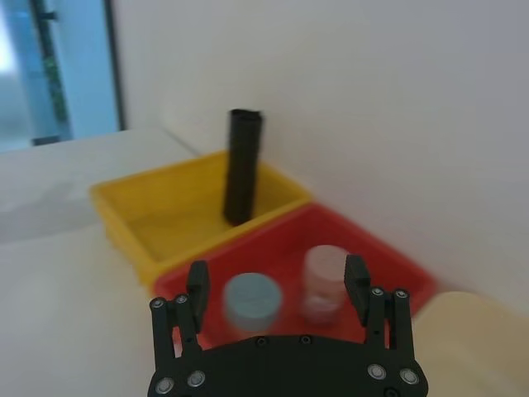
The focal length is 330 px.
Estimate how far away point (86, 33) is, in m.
1.04
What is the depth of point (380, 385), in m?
0.10
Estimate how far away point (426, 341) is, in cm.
33.2
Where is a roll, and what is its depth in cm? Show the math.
Pixel: (243, 165)
Opposite edges: (228, 167), (257, 169)
Span in the image = √((257 - 228)² + (169 - 167)²) = 29 px
True span ≈ 3.9 cm
Distance from the camera = focal length × true span / span in the image = 330 × 3.9 / 29 = 44.4 cm
